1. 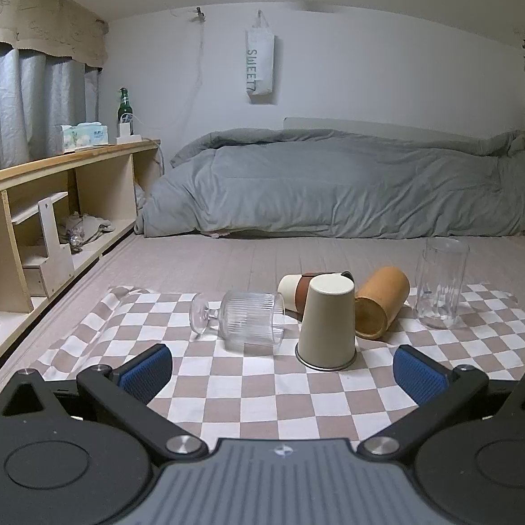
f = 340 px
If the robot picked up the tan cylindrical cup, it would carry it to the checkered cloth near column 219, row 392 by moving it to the left in the frame.
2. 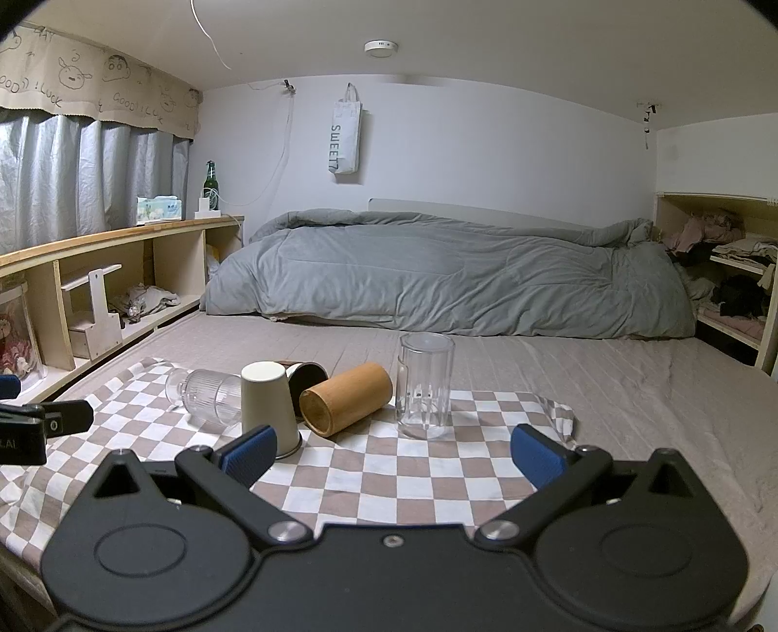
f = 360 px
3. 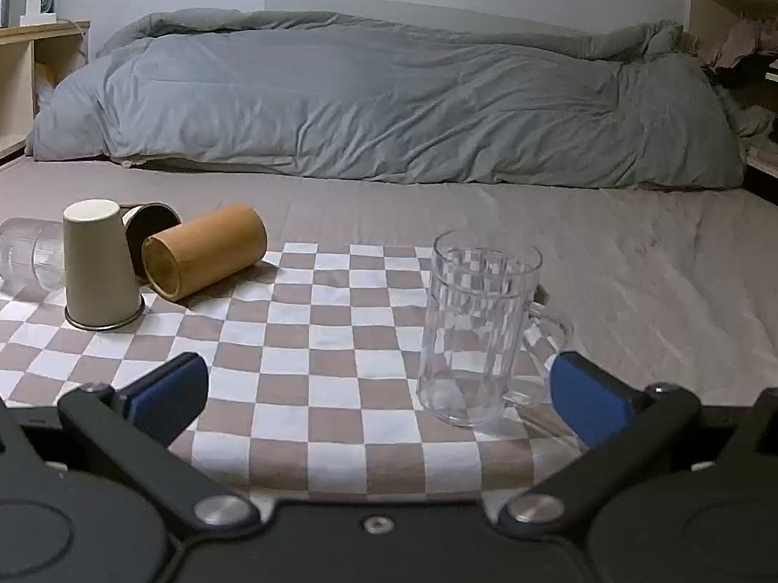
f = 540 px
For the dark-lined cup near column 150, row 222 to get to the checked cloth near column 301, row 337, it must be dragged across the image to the right.
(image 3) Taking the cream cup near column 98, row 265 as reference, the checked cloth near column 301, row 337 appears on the right side in the photo.
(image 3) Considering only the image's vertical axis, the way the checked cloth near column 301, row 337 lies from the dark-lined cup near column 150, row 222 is down.
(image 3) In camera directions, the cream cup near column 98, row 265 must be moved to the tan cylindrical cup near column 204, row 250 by 7.8 cm to the right, 1.1 cm up and 7.0 cm forward.
